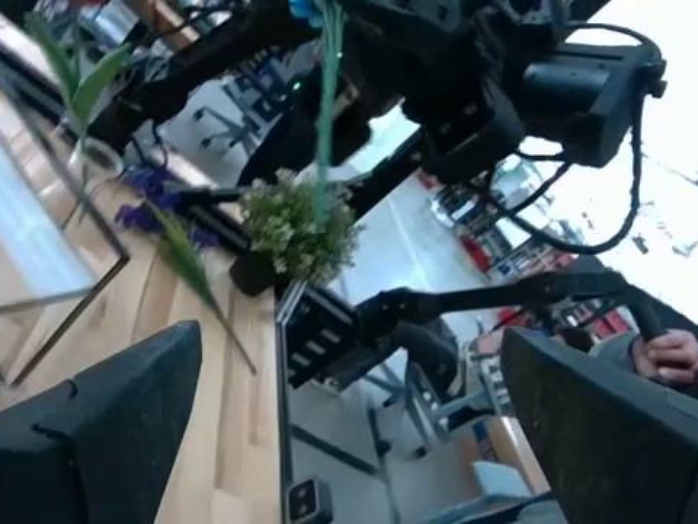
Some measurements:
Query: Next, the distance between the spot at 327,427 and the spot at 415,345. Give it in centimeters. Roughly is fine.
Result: Approx. 59 cm.
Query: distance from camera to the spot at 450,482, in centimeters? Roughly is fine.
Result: Approx. 280 cm.
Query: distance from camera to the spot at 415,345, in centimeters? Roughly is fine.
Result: Approx. 241 cm.
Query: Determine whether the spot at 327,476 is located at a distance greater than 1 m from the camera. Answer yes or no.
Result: Yes.
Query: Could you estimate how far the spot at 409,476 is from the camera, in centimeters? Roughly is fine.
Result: Approx. 249 cm.
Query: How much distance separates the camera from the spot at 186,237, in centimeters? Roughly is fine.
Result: Approx. 67 cm.
